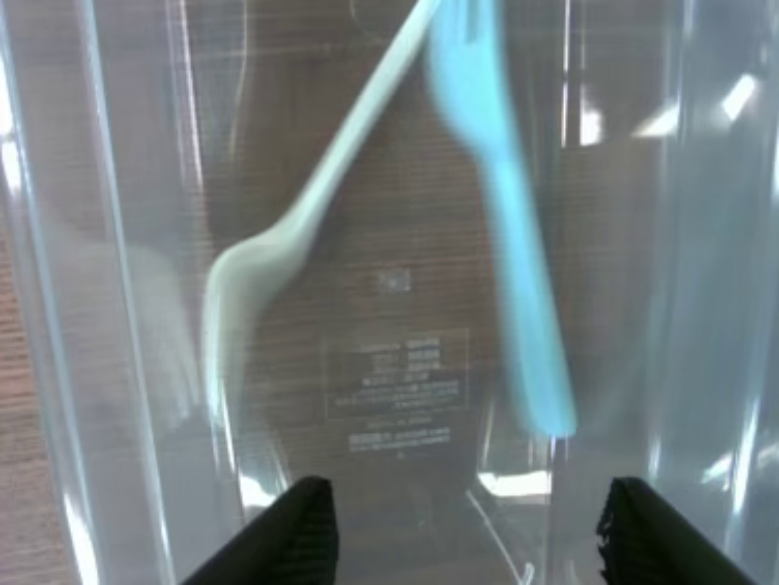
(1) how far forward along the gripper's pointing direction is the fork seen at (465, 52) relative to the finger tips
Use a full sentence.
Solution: The remaining forward travel before the fingers are even with the fork seen at (465, 52) is 14.1 centimetres.
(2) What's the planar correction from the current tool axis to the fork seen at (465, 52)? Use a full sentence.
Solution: In the wrist camera view, aligning the jaws with the fork seen at (465, 52) takes a move of 0.3 centimetres left and 4.2 centimetres up.
